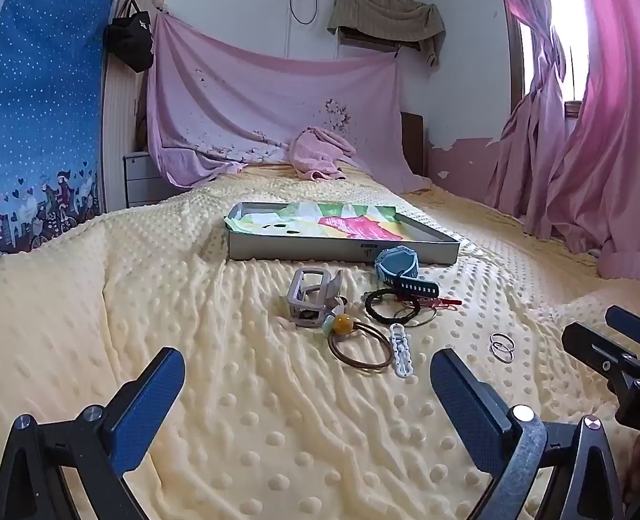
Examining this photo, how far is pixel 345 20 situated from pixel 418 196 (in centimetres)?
128.7

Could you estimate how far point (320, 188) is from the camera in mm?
1080

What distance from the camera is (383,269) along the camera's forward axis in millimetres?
347

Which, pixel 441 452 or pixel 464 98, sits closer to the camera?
pixel 441 452

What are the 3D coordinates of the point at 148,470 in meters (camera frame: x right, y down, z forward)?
(-0.091, 0.113, 0.107)

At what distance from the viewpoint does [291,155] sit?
1.436m

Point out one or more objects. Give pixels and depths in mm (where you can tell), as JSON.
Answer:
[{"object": "yellow dotted bedspread", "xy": [265, 436], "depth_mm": 152}, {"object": "pink towel", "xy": [320, 154], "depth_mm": 1394}, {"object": "shallow grey tray", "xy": [341, 250], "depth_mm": 378}, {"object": "black beaded bracelet", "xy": [384, 306]}, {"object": "amber bead", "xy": [342, 323], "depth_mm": 243}, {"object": "blue watch", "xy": [396, 264]}]

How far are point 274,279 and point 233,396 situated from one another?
0.527ft

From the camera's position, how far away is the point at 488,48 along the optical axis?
1.095 metres

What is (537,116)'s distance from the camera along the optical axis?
0.821 metres

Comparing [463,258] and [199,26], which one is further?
[199,26]

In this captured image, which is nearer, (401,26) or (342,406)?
(342,406)

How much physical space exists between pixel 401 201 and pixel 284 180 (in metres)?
0.548

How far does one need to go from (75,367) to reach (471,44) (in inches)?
80.67

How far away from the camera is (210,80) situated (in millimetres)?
1492

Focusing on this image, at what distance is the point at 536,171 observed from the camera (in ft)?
2.809

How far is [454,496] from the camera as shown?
111 mm

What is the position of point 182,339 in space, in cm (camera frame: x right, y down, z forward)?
(-11.0, 6.4, 21.2)
